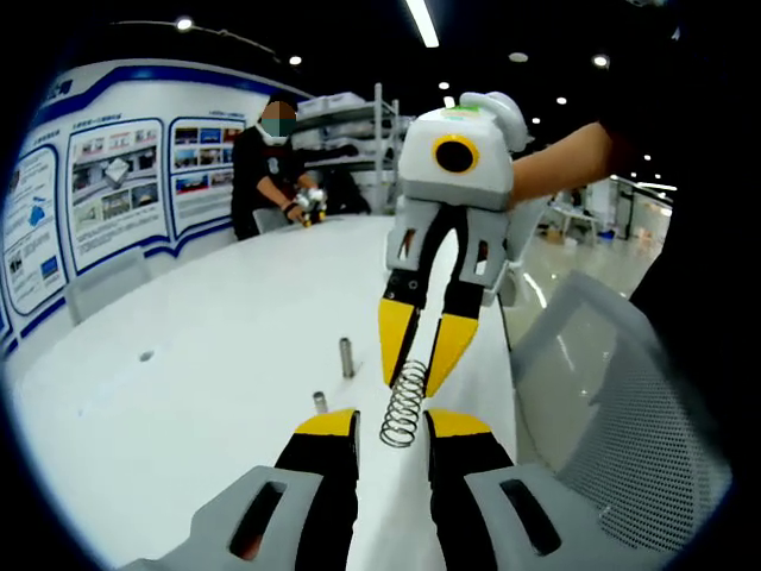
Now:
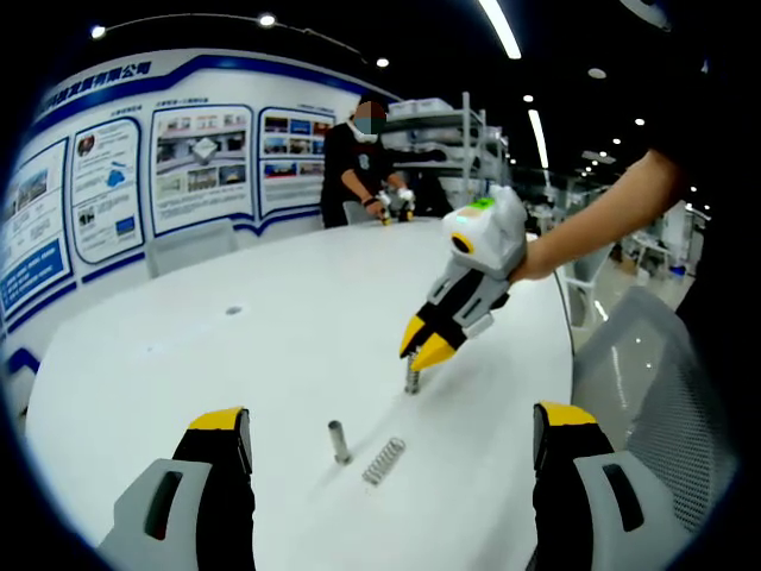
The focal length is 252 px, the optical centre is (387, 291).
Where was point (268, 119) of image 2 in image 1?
[178, 131]
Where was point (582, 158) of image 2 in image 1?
hidden
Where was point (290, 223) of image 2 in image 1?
[204, 239]
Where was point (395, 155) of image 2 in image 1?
[306, 154]
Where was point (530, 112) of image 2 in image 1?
[446, 99]
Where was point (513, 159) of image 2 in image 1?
hidden
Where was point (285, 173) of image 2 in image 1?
[197, 186]
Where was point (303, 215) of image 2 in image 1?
[216, 230]
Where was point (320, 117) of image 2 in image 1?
[230, 123]
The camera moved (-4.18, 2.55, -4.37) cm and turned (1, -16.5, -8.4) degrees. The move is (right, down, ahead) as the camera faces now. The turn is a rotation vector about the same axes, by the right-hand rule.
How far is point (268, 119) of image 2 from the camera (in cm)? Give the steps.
Match in image 1: (178, 131)
Lens distortion: too large to triangulate
Depth ≈ 175.1 cm
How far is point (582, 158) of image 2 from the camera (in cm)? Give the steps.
Match in image 1: hidden, so can't triangulate
Depth ≈ 376.9 cm
